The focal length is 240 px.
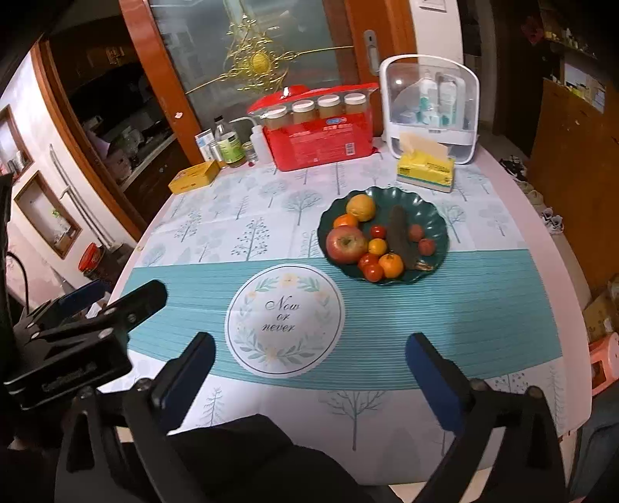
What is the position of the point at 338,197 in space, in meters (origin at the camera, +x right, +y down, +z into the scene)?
(0.066, -0.161, 0.532)

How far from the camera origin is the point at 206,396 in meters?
0.315

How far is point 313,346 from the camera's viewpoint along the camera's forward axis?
0.338 meters

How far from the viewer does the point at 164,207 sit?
725mm

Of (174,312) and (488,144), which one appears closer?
(174,312)

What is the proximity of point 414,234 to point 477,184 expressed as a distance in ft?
0.986

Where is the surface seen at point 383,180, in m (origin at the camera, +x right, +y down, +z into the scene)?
(0.181, -0.212, 0.538)

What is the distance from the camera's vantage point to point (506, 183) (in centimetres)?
45.0

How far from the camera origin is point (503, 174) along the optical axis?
0.474 metres

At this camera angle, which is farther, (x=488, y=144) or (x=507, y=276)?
(x=488, y=144)

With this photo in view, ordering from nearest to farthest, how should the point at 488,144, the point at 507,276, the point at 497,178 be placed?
the point at 507,276 < the point at 497,178 < the point at 488,144

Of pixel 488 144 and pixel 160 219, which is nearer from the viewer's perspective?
pixel 160 219

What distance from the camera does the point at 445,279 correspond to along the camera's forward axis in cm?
35.0

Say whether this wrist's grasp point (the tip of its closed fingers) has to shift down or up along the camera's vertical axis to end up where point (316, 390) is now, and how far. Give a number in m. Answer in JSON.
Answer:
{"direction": "down", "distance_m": 0.135}

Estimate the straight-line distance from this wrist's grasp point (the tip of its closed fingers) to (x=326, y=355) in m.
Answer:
0.218

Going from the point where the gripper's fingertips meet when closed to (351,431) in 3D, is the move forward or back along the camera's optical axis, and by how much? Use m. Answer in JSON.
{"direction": "forward", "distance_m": 0.122}

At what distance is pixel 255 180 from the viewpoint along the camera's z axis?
663mm

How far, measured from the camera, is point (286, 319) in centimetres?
37.4

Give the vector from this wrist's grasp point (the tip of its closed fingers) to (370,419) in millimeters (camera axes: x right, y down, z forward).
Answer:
(78, 164, 127)

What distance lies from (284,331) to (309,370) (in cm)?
7.7

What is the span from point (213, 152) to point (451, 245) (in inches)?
31.28

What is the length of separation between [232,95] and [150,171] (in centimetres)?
114.9

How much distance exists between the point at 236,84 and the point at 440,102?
0.647 meters

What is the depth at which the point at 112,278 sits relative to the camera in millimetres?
1160

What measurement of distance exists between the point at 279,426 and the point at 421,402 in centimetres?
19.7

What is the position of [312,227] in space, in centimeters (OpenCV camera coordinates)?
(0.4, -8.0, 48.7)

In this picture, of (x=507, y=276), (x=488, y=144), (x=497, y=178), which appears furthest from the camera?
(x=488, y=144)
